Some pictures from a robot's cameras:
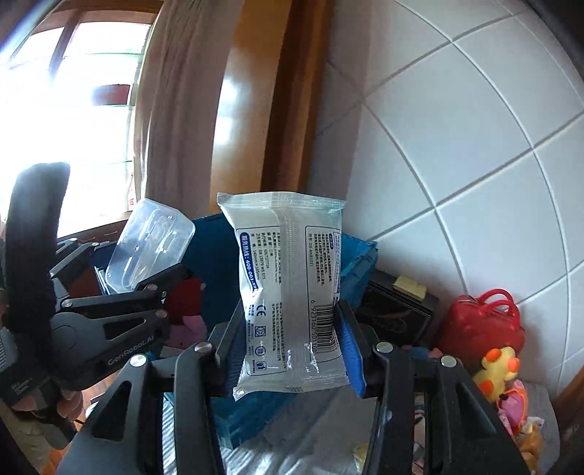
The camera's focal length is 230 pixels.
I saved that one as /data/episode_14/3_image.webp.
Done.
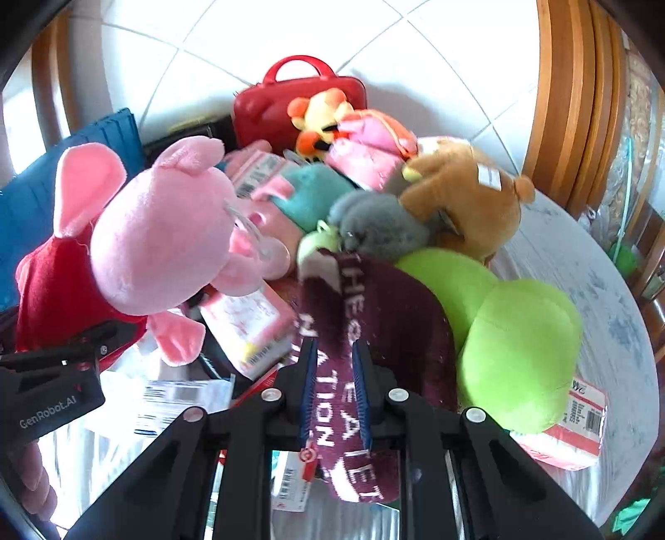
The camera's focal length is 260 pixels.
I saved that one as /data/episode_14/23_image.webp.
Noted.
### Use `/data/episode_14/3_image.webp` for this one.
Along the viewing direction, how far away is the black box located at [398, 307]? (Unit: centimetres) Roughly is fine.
59 centimeters

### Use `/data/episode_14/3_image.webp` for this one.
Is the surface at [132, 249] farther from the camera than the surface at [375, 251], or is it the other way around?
The surface at [375, 251]

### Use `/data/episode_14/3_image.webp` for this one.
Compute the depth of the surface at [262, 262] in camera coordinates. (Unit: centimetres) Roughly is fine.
10 centimeters

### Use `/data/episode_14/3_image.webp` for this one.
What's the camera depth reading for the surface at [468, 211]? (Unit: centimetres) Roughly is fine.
51 centimeters

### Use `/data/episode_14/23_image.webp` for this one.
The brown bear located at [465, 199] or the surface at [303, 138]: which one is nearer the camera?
The brown bear located at [465, 199]

